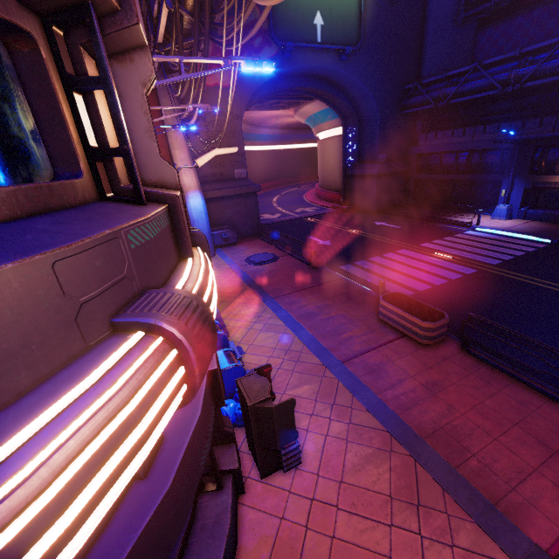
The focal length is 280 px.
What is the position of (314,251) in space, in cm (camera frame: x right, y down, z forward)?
(184, -151, 1488)

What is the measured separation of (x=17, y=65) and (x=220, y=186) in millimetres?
19844

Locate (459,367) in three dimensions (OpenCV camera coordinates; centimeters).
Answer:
(500, 243, 774)

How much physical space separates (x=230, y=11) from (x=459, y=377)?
24.0 meters

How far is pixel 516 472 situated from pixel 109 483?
6.98 meters

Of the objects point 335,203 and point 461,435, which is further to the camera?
point 335,203

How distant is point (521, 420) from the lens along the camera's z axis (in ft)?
20.1

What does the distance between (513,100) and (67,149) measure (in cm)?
2726

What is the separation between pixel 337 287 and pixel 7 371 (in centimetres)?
1225

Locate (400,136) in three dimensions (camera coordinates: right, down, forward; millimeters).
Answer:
(11693, -13803, 27016)

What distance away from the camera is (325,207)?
3375 centimetres

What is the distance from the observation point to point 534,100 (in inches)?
733

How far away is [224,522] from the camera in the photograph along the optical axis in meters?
4.30

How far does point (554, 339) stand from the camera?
8.73m

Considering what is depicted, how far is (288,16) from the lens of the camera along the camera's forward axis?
62.5 feet

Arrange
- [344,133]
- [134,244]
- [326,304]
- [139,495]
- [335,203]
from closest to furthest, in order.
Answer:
[134,244] → [139,495] → [326,304] → [344,133] → [335,203]

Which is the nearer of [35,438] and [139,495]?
[35,438]

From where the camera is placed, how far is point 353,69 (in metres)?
22.9

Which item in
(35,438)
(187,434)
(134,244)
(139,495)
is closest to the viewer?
(35,438)

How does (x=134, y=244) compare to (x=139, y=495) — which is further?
(x=139, y=495)

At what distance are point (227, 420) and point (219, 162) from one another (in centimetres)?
1944

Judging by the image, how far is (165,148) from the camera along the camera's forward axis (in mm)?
20797

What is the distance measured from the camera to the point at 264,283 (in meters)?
14.2
